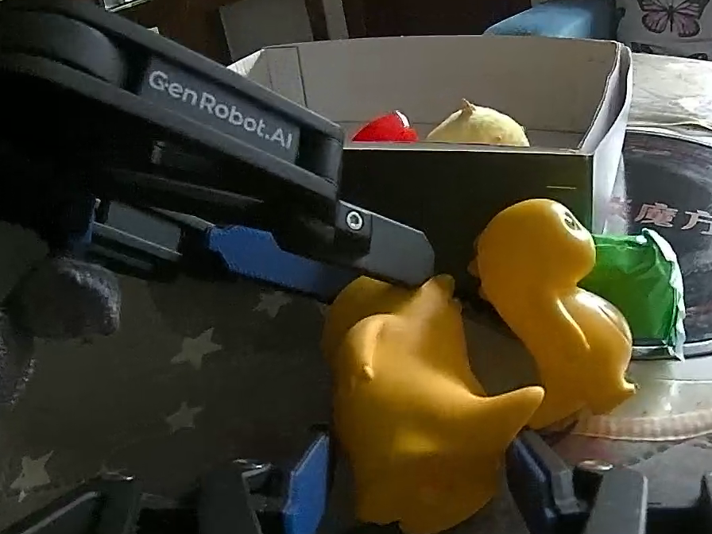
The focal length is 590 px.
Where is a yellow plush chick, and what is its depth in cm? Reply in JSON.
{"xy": [536, 252], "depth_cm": 17.4}
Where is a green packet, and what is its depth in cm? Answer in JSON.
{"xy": [638, 270], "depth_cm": 19.5}
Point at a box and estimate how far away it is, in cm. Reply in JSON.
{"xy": [567, 90], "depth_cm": 36.3}
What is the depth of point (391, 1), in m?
2.386
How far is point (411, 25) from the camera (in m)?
2.390
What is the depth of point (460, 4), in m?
2.229
